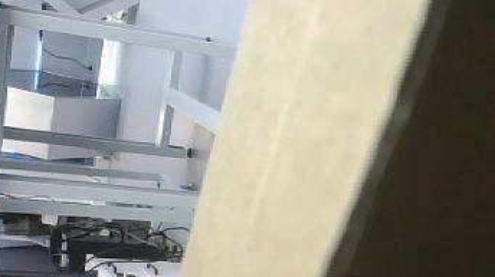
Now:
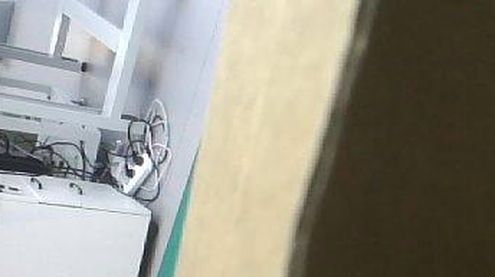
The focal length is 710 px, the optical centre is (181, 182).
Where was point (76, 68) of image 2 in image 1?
[183, 154]
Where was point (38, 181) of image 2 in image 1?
[153, 267]
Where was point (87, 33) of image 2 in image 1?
[191, 121]
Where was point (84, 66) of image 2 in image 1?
[190, 152]
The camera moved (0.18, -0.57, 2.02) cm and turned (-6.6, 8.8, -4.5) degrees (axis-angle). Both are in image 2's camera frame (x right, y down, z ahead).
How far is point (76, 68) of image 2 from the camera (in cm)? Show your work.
In image 1: (183, 154)
Lens distortion: small
With the camera's turn undone = (183, 154) rotated by (6.6, -8.8, 4.5) degrees = (78, 66)
Disparity in x = 78 - 76 = 2 px, too small to triangulate
Depth ~ 345.3 cm
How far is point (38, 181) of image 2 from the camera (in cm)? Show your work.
In image 1: (153, 267)
Lens distortion: small
With the camera's turn undone = (153, 267) rotated by (6.6, -8.8, 4.5) degrees = (39, 179)
Disparity in y = 179 - 181 = -2 px, too small to triangulate
Depth ~ 268.4 cm
